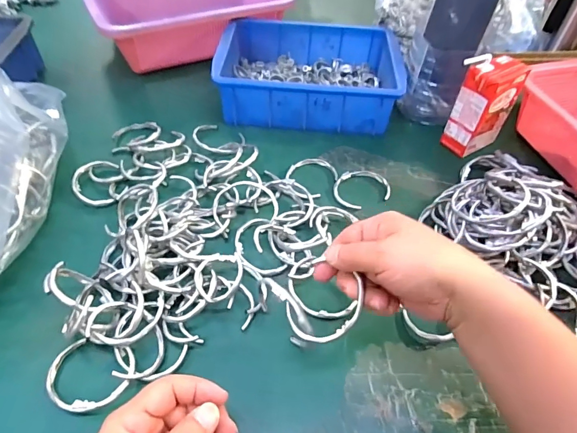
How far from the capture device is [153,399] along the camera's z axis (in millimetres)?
244

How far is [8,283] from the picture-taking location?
36.0cm

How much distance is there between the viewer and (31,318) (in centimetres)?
33.3

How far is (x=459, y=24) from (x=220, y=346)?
47.0 cm

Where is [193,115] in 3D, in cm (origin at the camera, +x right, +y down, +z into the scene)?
(-13.7, -14.5, 55.9)

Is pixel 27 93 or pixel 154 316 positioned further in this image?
pixel 27 93

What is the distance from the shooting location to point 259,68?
2.002ft

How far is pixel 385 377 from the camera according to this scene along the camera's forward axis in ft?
1.054

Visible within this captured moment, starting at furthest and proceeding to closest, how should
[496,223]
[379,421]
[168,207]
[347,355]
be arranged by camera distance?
[168,207] > [496,223] > [347,355] > [379,421]

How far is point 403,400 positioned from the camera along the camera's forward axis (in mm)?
309

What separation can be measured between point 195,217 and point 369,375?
0.229 m

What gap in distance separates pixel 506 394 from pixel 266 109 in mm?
395

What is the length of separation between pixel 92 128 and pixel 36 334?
0.972ft

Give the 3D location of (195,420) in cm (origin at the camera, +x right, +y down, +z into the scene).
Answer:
(-5.8, 12.7, 24.1)

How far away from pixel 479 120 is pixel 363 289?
11.40 inches

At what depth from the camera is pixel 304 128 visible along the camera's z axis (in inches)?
20.46

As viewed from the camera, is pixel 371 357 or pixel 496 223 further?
pixel 496 223

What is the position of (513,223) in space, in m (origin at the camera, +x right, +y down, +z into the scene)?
(0.207, 0.007, 0.357)

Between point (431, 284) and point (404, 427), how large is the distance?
127mm

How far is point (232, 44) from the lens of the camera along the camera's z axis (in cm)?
56.0

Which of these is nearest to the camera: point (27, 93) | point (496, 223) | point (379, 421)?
point (379, 421)

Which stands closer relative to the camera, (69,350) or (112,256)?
(69,350)

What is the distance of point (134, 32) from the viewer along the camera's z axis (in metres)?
0.534
